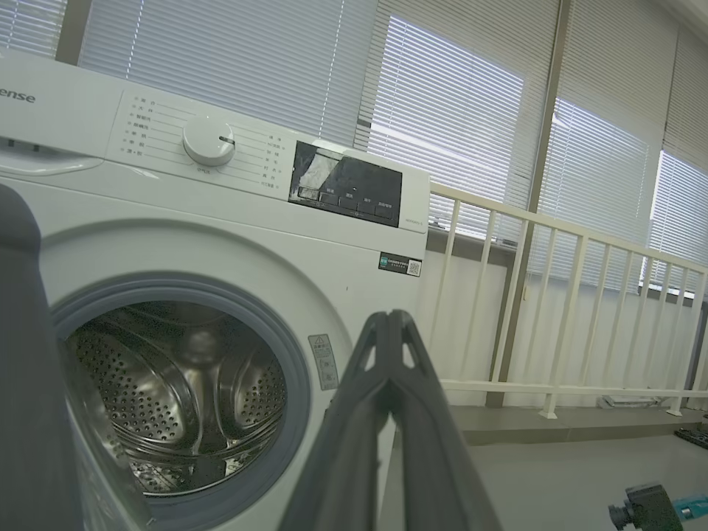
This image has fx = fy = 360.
Operator: What's the camera's distance to pixel [428, 120], in cm? Write numbers in words.
Robot: One hundred twenty-eight centimetres.
Operator: Give me the depth of pixel [140, 387]. Answer in cm. Write numbers in words.
Robot: Sixty-six centimetres.
Operator: What's the distance between pixel [358, 128] and pixel [140, 387], in cm? Write numbers in words.
Robot: Ninety-six centimetres.
Operator: Need depth of pixel [587, 208] from the camera. Answer in cm. Write numbers in words.
Robot: One hundred forty-eight centimetres.
Operator: Range to pixel [686, 305], in cm? Write numbers in words.
Robot: One hundred fifty-nine centimetres.
Operator: How far from the camera would you say pixel [598, 210] is, in cm? Write numbers in words.
Robot: One hundred fifty centimetres.
